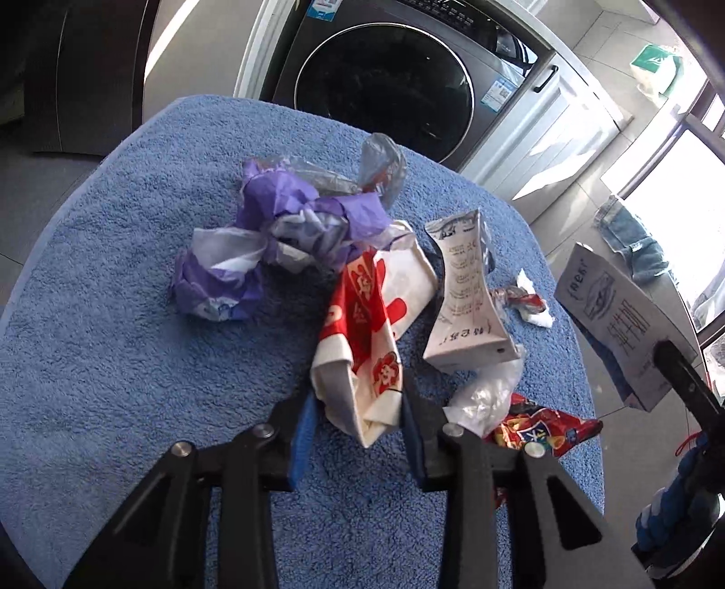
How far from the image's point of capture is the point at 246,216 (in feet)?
0.356

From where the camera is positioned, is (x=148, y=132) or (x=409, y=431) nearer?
(x=409, y=431)

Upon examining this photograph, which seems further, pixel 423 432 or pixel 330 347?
pixel 330 347

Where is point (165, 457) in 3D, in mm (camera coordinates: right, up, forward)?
(-58, -46, 59)

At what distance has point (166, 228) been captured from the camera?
0.148 metres

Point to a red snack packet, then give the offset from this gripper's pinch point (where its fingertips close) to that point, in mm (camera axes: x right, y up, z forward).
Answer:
(544, 430), offset (119, -45, 5)

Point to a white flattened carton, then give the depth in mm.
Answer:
(466,294), 155 mm

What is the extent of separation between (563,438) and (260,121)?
39.7cm

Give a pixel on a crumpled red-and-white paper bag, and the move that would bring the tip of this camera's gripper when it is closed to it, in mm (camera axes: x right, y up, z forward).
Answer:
[367,335], offset (4, 22, -10)

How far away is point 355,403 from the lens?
9.9 cm

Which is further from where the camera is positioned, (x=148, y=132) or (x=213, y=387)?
(x=148, y=132)

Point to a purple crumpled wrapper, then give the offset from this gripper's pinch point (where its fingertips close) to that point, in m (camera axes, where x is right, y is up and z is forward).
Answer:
(272, 235), offset (-0.035, 0.063, -0.024)

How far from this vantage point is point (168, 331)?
12.0 centimetres

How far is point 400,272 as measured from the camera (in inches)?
6.35

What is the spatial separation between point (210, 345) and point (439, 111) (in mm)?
766

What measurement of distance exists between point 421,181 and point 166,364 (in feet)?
1.037

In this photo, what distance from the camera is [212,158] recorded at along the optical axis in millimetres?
197

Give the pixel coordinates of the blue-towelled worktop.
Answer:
[112,362]

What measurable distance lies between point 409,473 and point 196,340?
5.31 inches

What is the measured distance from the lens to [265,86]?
0.572 metres

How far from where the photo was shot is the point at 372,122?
64.0 cm

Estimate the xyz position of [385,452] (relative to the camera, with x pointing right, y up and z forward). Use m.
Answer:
(0.015, -0.080, 0.136)
